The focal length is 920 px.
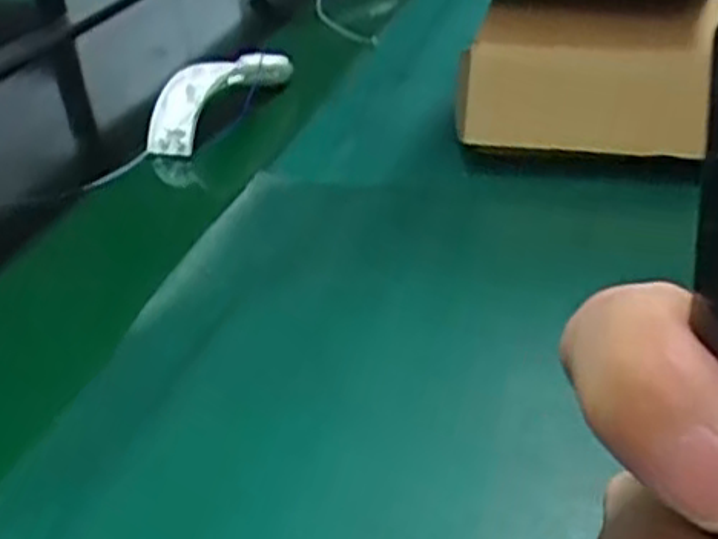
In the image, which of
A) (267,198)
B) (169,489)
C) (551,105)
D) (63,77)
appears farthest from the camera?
(63,77)

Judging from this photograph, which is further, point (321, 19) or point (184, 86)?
point (321, 19)

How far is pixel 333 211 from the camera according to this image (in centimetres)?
61.4

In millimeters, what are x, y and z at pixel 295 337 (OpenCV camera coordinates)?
(-34, 37, 496)

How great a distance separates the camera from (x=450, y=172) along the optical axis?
610mm

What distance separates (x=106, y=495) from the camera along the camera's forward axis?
0.411 metres

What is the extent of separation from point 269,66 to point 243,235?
0.832 feet

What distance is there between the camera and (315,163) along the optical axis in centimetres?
68.0

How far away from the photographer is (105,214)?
28.56 inches

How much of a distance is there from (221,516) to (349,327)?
14.4 centimetres

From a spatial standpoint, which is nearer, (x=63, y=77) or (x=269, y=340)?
(x=269, y=340)

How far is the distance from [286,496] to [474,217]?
0.811ft

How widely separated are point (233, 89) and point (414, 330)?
294mm

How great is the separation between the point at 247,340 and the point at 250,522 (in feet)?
0.374

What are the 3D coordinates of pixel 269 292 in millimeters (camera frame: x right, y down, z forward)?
(-52, 13, 526)

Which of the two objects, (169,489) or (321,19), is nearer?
(169,489)

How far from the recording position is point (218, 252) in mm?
542

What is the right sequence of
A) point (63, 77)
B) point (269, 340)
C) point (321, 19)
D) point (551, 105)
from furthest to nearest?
point (63, 77)
point (321, 19)
point (551, 105)
point (269, 340)

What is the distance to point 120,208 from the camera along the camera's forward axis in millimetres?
720

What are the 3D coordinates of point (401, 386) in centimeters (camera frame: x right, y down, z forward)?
(2.1, 5.9, 46.4)

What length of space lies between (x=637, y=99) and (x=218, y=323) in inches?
12.78

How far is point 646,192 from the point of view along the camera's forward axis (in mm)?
587

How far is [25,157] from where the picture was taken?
1619mm
